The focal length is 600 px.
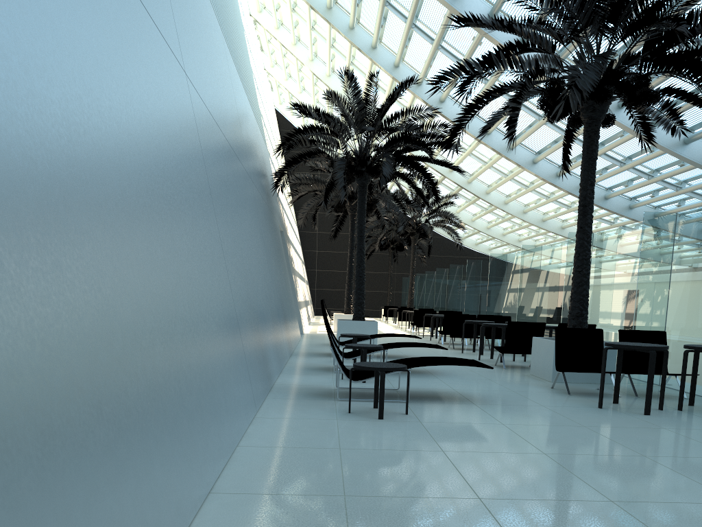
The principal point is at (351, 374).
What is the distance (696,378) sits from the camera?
7.44m

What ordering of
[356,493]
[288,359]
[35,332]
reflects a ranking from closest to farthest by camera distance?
1. [35,332]
2. [356,493]
3. [288,359]

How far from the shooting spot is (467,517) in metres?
3.31

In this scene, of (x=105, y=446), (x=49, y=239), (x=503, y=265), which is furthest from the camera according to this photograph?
(x=503, y=265)

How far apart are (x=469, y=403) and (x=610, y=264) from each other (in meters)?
5.81

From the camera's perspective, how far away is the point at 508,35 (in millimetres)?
14399

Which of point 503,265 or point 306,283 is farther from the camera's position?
point 306,283

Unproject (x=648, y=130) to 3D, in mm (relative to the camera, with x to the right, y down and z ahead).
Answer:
(5399, -4443, 10858)

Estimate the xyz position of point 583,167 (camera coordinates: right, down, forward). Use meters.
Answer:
(3.69, -3.30, 9.50)

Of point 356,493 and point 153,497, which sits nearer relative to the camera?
point 153,497

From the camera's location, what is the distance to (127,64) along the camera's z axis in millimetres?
3537

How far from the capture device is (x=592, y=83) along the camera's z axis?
25.3ft

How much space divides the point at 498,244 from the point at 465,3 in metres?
24.3

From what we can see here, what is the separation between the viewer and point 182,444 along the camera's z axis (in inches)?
125

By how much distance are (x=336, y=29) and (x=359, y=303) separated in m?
10.9

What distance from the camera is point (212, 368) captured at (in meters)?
4.28

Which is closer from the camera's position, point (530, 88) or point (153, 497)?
point (153, 497)

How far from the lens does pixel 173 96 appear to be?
4.78 metres

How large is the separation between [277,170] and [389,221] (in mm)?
12391

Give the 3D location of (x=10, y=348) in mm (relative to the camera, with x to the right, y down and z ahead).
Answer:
(-949, -72, 1666)

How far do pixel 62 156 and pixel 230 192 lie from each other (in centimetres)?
518

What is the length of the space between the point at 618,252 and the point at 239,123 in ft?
23.4

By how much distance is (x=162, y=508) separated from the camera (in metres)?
2.67
